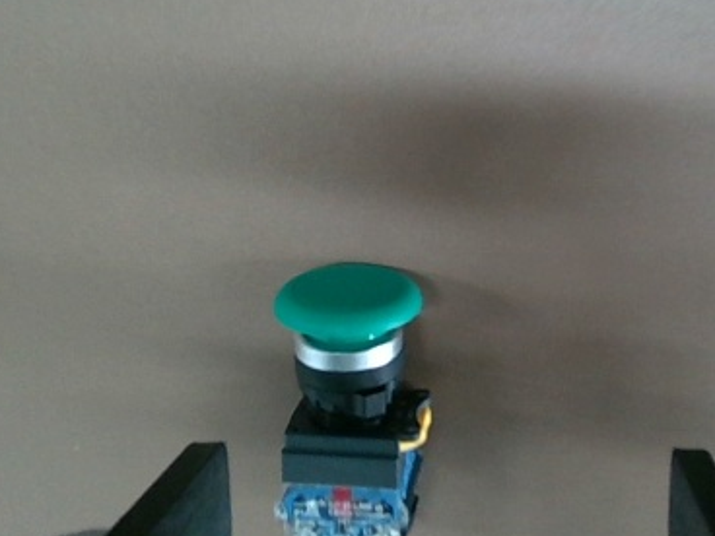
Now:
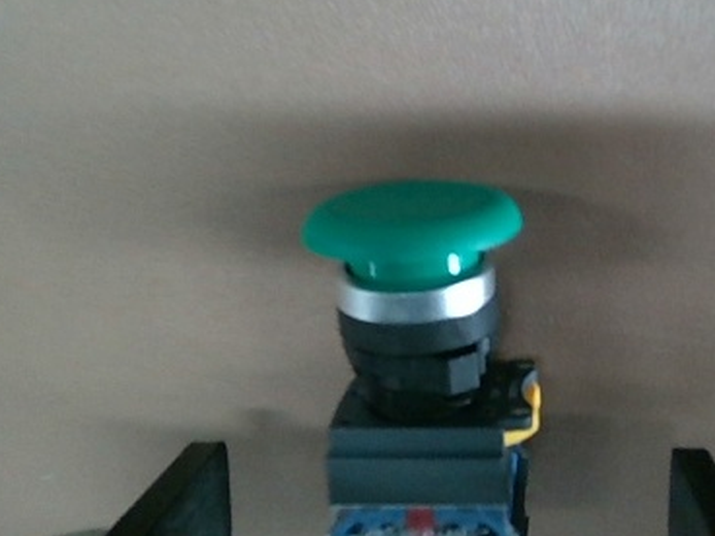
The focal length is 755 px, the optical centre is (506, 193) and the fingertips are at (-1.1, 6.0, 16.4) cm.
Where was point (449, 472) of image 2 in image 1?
[363, 466]
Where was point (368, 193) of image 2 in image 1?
[320, 275]
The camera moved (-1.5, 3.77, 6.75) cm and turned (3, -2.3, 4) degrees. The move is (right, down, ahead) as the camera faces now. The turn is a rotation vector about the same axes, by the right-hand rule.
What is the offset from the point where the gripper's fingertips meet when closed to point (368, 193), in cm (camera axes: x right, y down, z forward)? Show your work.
In image 1: (320, 275)
Lens distortion: small
Corrected for the turn = (320, 275) rotated by (-3, 2.3, -4) degrees = (358, 326)
Disparity in y = 326 - 193 = 133 px
Pixels from centre = 326 - 193 = 133 px
Depth = (focal length * move down - pixels from centre * move ahead) / disparity = (755 * 3.77 - 133 * 6.75) / 133 = (2846.35 - 897.75) / 133 = 1948.6 / 133 = 14.7 cm
Right of the camera = (x - centre x) * depth / focal length = (368 - 506) * 14.7 / 755 = -2.7 cm
Down from the camera = (y - centre y) * depth / focal length = (193 - 193) * 14.7 / 755 = 0.0 cm
From the fingertips = (right, down, depth) - fingertips = (-2.7, 0.0, 14.7) - (-1.1, 6.0, 16.4) = (-1.6, -6.0, -1.7) cm
Between the fingers? no
